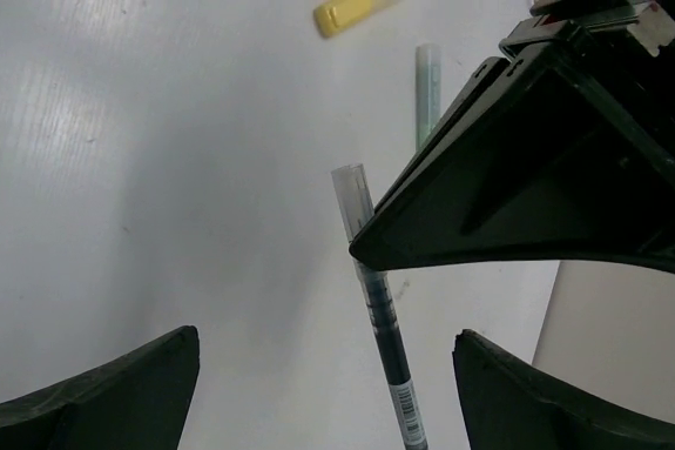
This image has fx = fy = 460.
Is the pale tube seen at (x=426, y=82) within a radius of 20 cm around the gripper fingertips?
No.
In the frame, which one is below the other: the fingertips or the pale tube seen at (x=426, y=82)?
The fingertips.
